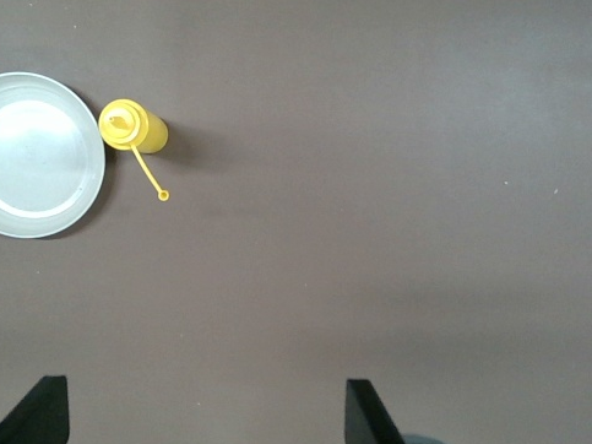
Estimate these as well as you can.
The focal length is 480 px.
The separation between the fingertips and the yellow squeeze bottle at 129,128 measures 32.7 centimetres.
